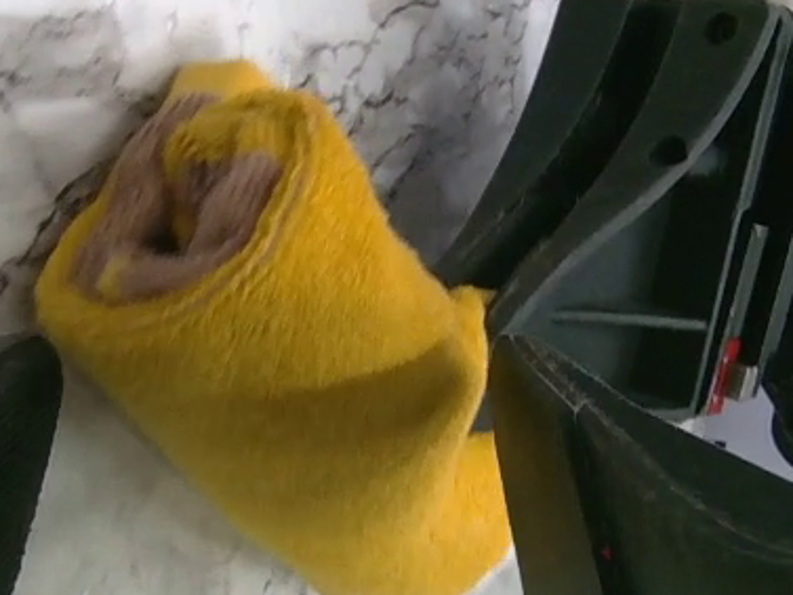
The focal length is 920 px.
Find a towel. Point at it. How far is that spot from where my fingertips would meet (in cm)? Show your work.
Where the fingertips would meet: pixel (271, 355), depth ≈ 14.9 cm
Towel: pixel (242, 303), depth ≈ 13.4 cm
Forward = object depth - fingertip depth = 13.4 - 14.9 = -1.5 cm
Right of the fingertips ≈ -0.3 cm
Down from the fingertips ≈ -0.9 cm
Straight-line distance = √(forward² + right² + down²) = √((-1.5)² + (-0.3)² + (-0.9)²) = 1.8 cm
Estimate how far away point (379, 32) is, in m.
0.241
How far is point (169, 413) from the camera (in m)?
0.144
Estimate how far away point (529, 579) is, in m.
0.128
